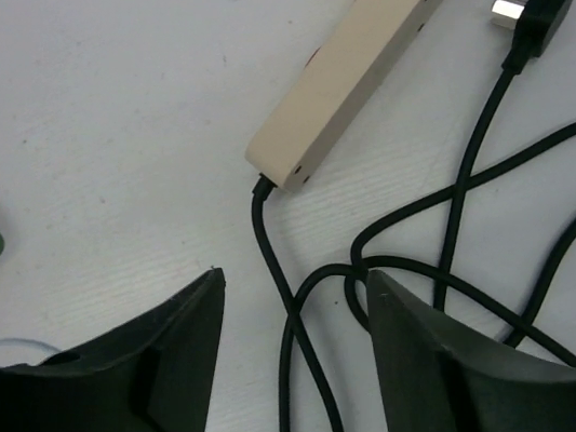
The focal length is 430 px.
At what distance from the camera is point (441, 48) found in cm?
25.8

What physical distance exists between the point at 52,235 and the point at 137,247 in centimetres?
6.4

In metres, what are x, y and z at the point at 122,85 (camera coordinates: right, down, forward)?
(-0.112, -0.088, 0.292)

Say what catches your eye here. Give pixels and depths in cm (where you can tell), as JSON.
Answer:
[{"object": "black plug", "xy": [534, 8], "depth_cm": 22.0}, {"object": "beige strip", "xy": [350, 62], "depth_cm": 22.1}, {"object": "black cord", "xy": [302, 332]}]

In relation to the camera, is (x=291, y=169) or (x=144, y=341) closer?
(x=144, y=341)

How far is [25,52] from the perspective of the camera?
30.6 centimetres

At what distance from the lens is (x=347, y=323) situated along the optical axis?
0.841 ft

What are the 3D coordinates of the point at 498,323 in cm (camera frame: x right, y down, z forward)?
(12.2, 6.2, 24.0)

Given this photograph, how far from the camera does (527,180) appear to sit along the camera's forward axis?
0.244 metres

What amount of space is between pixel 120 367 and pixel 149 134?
9.54 inches

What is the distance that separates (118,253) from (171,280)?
0.136 feet

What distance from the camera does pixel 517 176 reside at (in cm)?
24.5

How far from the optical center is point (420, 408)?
0.277ft

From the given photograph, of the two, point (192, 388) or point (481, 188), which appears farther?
point (481, 188)

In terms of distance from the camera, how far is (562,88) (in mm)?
244

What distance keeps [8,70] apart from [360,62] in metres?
0.253

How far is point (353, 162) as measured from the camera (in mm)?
262

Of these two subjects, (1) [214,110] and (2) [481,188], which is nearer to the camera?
(2) [481,188]
